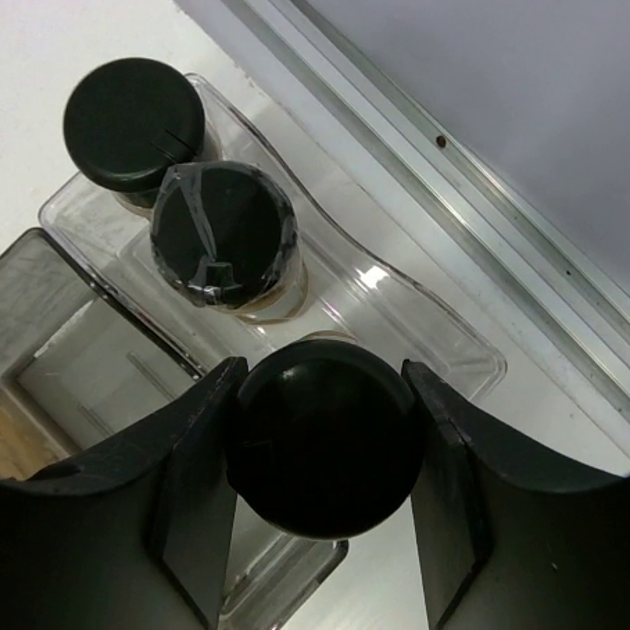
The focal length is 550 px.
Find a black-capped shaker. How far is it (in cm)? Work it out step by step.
Location: (325, 443)
Edges: (324, 339), (324, 539)
Apparent size = 539 - 339 = 200 px
Real size ≈ 4.0 cm
Depth = focal length * real size / apparent size = 550 * 4.0 / 200 = 11.0 cm
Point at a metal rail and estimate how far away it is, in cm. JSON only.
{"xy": [508, 229], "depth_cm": 29.8}
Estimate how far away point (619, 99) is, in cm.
19.8
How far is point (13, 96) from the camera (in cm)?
27.2
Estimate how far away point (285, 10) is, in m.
0.307
